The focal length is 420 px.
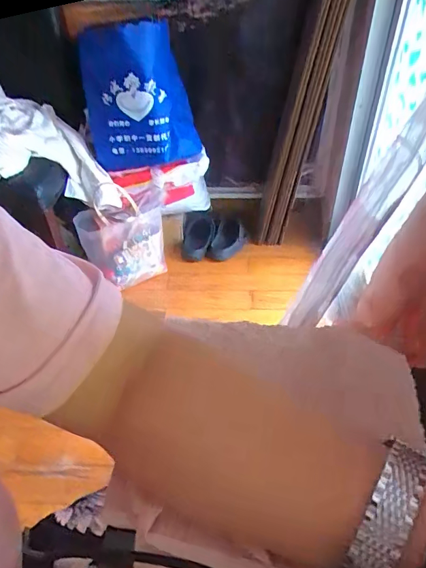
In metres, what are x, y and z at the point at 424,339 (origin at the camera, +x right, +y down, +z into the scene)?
(0.281, 0.074, 0.551)

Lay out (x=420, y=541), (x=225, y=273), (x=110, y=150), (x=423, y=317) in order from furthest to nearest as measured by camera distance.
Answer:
1. (x=225, y=273)
2. (x=110, y=150)
3. (x=423, y=317)
4. (x=420, y=541)

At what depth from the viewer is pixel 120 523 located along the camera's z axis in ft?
0.829

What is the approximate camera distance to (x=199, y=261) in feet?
5.120

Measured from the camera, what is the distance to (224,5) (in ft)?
4.381

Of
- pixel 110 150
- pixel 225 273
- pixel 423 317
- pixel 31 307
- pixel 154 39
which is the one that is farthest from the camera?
pixel 225 273

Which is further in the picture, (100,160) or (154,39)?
(100,160)

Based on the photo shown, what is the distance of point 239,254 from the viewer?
1.580 meters

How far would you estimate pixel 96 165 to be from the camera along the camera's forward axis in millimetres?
1303

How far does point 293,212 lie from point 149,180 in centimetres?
78.0

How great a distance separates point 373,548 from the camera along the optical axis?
185 millimetres

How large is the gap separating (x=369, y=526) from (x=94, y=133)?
1349 millimetres

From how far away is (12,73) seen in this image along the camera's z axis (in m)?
1.384

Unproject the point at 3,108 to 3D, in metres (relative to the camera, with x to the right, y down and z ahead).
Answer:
(-0.616, -0.516, 1.223)

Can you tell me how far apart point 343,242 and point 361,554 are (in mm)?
367

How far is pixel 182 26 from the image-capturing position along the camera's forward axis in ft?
4.608

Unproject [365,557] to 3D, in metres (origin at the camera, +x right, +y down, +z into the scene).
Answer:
(0.069, 0.123, 0.187)

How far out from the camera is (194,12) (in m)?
1.277

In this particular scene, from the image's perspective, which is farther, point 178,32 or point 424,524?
point 178,32

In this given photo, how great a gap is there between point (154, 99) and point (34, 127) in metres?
0.369

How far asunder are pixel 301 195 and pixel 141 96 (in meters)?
0.819

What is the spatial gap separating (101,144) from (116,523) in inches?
49.76

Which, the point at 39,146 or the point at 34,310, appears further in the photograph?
the point at 39,146
